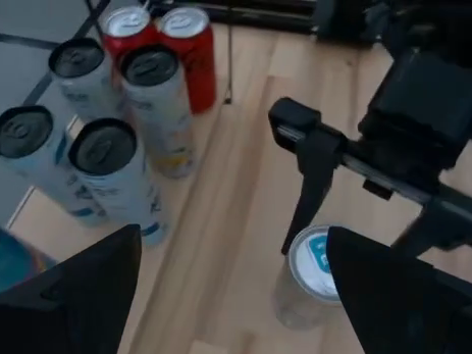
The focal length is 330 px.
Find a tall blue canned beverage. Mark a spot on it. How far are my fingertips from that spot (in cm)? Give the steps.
Where the fingertips would meet: at (243, 244), depth ~ 11.0 cm
Tall blue canned beverage: at (107, 151), depth ~ 25.0 cm
Ahead = object depth - fingertip depth = 25.0 - 11.0 = 14.0 cm
Right of the fingertips ~ -9.0 cm
Down from the fingertips ~ -4.6 cm
Total distance = sqrt(ahead**2 + right**2 + down**2) = sqrt(14.0**2 + (-9.0)**2 + (-4.6)**2) = 17.3 cm
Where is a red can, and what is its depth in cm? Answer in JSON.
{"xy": [187, 32], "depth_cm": 36.6}
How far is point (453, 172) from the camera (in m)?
0.445
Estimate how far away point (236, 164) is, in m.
0.473
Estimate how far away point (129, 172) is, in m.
0.251
